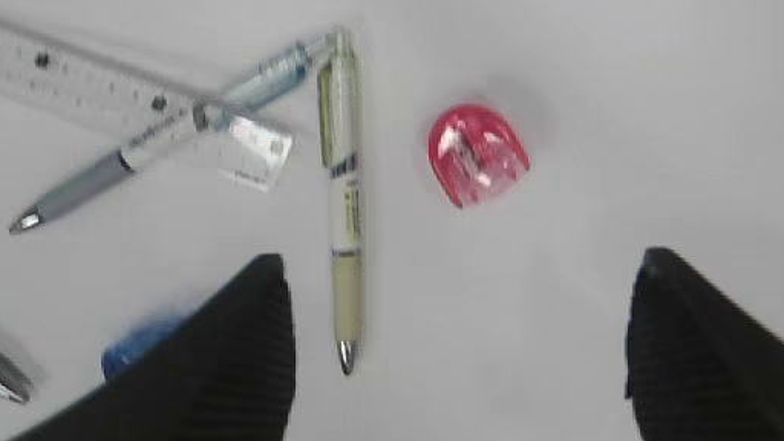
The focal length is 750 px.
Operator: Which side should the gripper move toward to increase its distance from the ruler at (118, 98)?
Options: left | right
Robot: right
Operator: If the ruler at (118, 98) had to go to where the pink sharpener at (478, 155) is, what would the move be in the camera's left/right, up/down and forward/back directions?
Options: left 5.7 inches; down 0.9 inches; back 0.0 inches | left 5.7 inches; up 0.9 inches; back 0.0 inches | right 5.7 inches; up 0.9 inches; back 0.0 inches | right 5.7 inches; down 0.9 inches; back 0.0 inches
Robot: right 5.7 inches; down 0.9 inches; back 0.0 inches
